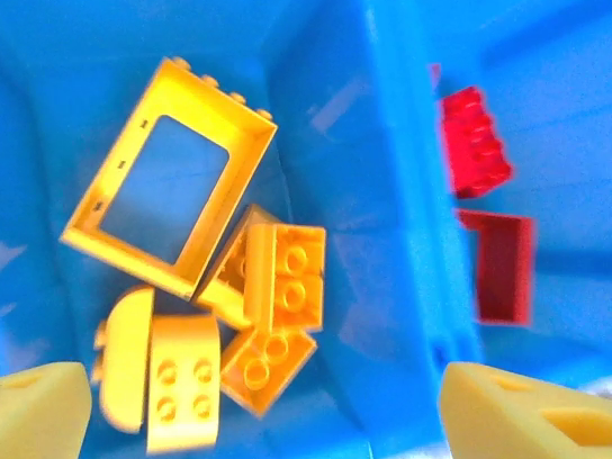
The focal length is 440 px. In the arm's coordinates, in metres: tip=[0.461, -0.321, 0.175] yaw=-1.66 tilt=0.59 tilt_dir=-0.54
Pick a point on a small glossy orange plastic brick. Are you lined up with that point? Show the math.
Small glossy orange plastic brick: pixel (260, 361)
Spot straight below the gripper: (191, 315)
Error right in the image ≈ 0.035 m
Error up in the image ≈ -0.025 m
Image right, in the arm's axes = (cos(yaw), sin(yaw)) = (cos(-1.66), sin(-1.66)) = (-0.089, -0.996)
Image up, in the arm's axes = (-sin(yaw), cos(yaw)) = (0.996, -0.089)
Move = error right * image right + error up * image up = 0.035 * (-0.089, -0.996) + (-0.025) * (0.996, -0.089) = (-0.028, -0.033) m
New position = tip + move = (0.461, -0.321) + (-0.028, -0.033) = (0.433, -0.354) m
Distance to move = sqrt((-0.028)^2 + (-0.033)^2) = 0.043 m
Lined up (within 0.02 m)? 0.043 >= 0.02, so no
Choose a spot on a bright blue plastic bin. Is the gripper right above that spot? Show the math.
Bright blue plastic bin: pixel (30, 52)
Spot straight below the gripper: (191, 315)
Error right in the image ≈ -0.072 m
Error up in the image ≈ 0.116 m
Image right, in the arm's axes = (cos(yaw), sin(yaw)) = (cos(-1.66), sin(-1.66)) = (-0.089, -0.996)
Image up, in the arm's axes = (-sin(yaw), cos(yaw)) = (0.996, -0.089)
Move = error right * image right + error up * image up = -0.072 * (-0.089, -0.996) + 0.116 * (0.996, -0.089) = (0.122, 0.061) m
New position = tip + move = (0.461, -0.321) + (0.122, 0.061) = (0.583, -0.260) m
Distance to move = sqrt(0.122^2 + 0.061^2) = 0.136 m
Lined up (within 0.02 m)? 0.136 >= 0.02, so no
